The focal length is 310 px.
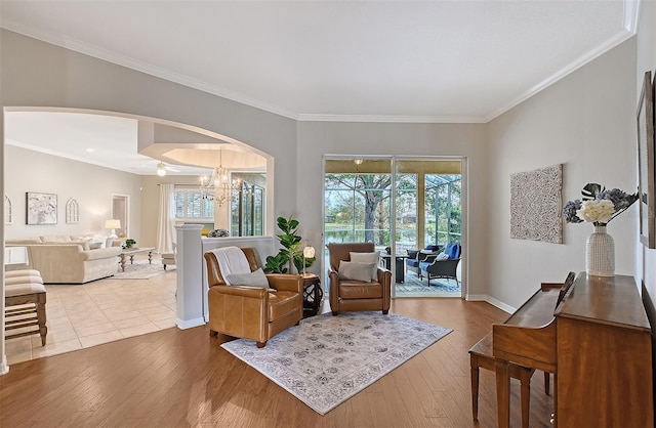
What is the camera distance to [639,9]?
230 cm

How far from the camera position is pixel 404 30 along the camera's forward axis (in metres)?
2.71

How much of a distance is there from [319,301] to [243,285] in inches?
49.3

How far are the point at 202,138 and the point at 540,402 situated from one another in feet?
16.7

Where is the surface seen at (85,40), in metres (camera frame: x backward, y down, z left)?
(-2.90, -1.62, 2.26)

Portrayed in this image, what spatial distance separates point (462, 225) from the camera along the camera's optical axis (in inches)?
209

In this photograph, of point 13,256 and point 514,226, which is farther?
point 514,226

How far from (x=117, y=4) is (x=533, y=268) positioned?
17.0 feet

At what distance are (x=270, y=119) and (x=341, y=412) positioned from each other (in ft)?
12.9

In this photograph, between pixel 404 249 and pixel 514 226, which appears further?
pixel 404 249

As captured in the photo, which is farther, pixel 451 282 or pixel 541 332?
pixel 451 282

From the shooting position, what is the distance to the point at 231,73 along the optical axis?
360cm

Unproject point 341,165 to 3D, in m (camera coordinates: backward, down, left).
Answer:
(-5.29, -0.83, -0.24)

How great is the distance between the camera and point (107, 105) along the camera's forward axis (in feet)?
10.2

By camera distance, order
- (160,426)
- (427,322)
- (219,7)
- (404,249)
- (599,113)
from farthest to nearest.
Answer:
(404,249) → (427,322) → (599,113) → (219,7) → (160,426)

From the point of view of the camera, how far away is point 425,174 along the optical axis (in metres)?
5.50

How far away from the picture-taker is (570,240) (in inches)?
136

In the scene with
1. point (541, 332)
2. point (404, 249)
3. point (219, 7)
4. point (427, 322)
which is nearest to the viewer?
point (541, 332)

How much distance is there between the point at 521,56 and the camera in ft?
10.5

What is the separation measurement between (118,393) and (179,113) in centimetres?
289

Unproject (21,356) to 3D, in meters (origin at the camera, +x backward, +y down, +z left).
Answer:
(-2.98, 1.37, 2.94)

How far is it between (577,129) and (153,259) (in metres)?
10.7

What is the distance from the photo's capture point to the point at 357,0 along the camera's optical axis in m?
2.34
